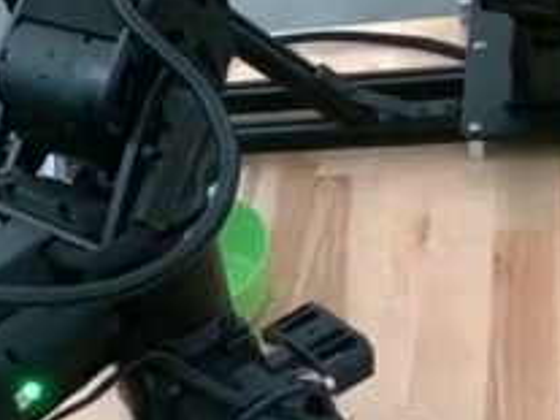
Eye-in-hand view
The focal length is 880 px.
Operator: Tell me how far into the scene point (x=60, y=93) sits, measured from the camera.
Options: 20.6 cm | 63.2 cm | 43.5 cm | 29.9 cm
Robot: 29.9 cm
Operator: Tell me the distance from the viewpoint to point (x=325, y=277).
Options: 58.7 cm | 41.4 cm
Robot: 58.7 cm
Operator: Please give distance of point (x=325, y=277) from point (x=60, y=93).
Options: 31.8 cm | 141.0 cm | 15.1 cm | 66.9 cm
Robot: 31.8 cm
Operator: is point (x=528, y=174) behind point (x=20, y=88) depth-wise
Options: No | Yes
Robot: Yes
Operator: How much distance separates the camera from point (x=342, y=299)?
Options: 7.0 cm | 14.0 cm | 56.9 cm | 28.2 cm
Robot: 56.9 cm
